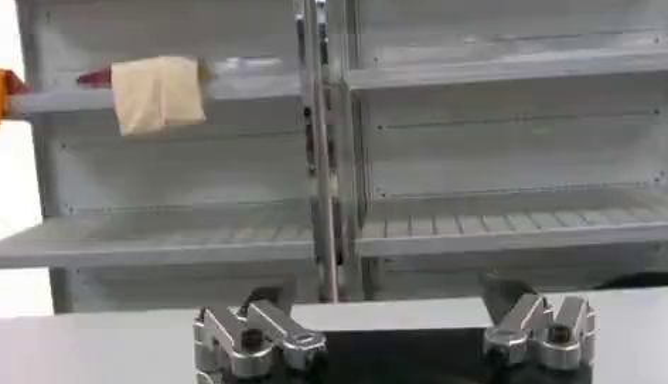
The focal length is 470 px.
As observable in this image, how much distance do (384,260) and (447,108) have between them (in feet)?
1.603

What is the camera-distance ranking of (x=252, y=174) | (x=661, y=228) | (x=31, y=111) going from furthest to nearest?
(x=252, y=174)
(x=31, y=111)
(x=661, y=228)

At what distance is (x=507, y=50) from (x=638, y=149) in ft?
1.558

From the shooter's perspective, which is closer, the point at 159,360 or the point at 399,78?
the point at 159,360

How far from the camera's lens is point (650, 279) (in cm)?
117.0

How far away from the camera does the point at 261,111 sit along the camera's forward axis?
1407mm

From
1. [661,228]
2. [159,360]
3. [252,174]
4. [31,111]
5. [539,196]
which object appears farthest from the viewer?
[252,174]

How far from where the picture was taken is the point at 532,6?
1265 mm

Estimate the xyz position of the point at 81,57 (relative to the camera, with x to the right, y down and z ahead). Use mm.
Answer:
(-757, -405, 1483)

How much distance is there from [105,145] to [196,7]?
496 mm

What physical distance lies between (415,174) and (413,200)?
0.251 ft

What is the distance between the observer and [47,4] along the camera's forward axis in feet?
4.820

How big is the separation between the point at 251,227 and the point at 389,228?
368mm

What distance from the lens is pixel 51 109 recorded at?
111.9 cm

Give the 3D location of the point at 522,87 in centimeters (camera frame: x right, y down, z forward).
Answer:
(53.6, -29.7, 128.1)

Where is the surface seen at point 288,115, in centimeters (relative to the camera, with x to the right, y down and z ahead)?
(-13.2, -22.4, 139.8)

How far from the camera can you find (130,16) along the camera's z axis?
1.439 metres

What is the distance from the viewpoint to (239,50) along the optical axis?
4.640 ft

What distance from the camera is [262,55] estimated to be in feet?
4.615

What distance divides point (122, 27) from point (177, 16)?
6.81 inches

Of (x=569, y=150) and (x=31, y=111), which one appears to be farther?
(x=569, y=150)

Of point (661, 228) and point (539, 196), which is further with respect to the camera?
point (539, 196)

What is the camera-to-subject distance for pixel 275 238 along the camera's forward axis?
1.121 meters
